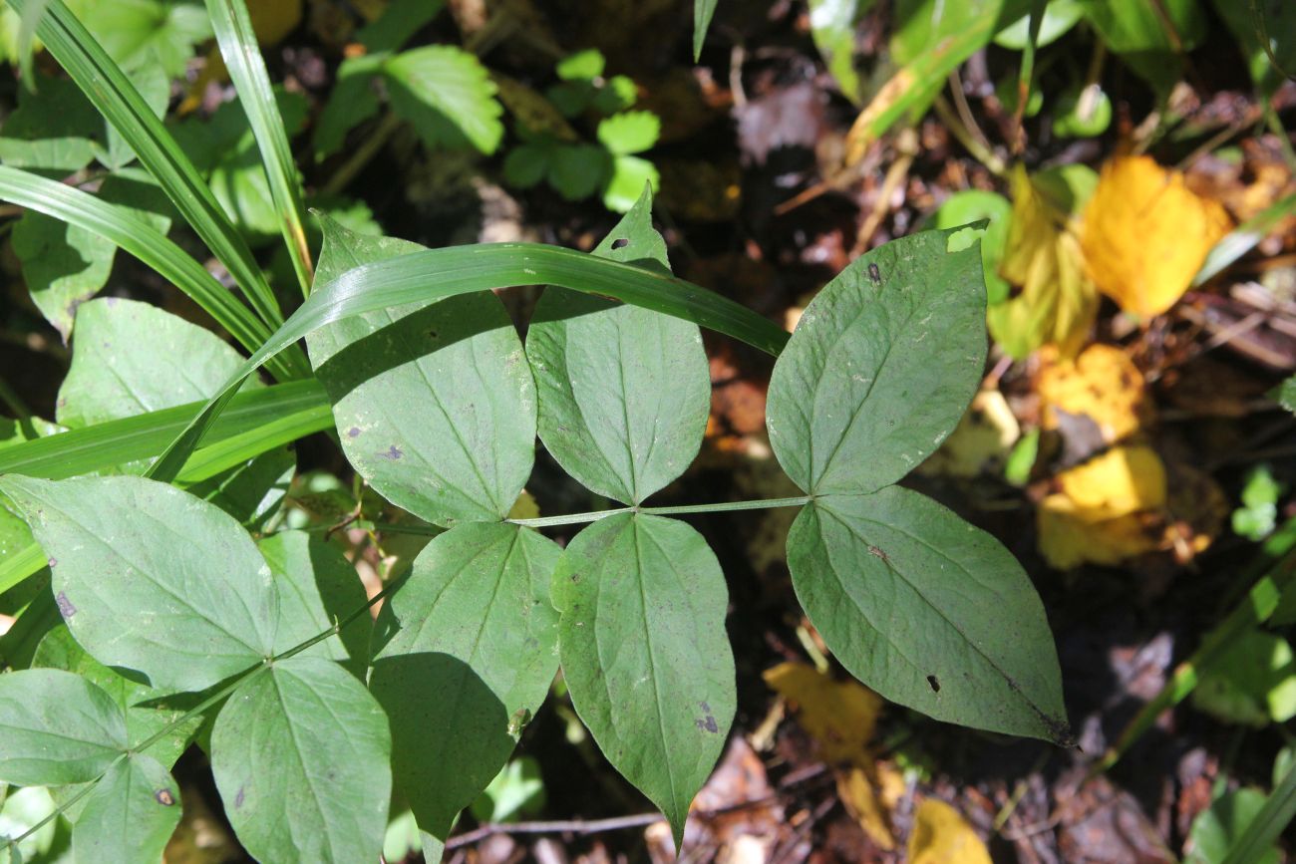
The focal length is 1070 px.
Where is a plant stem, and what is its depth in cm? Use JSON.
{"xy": [660, 510], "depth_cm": 18.9}
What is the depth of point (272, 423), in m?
0.219
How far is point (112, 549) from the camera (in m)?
0.178
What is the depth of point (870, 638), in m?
0.178
